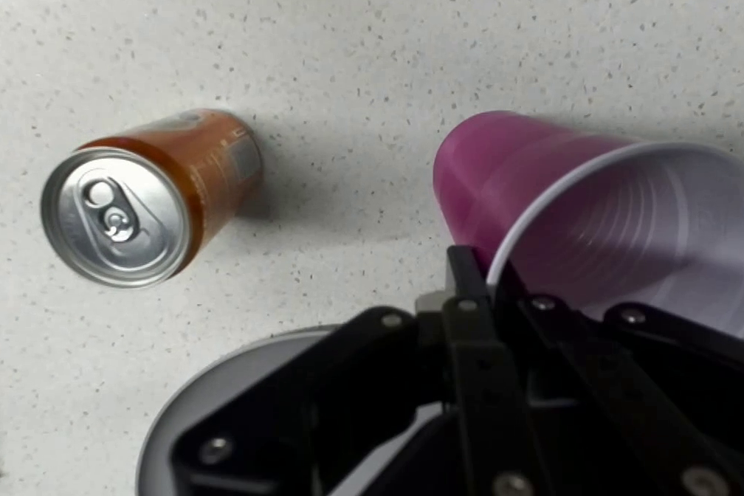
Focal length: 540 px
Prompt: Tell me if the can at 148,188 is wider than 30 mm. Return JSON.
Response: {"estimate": true}

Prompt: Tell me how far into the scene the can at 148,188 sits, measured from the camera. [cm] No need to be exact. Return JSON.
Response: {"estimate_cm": 19}

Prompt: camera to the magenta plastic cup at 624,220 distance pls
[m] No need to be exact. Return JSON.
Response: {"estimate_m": 0.19}

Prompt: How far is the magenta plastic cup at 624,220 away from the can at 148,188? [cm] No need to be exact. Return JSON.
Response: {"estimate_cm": 17}

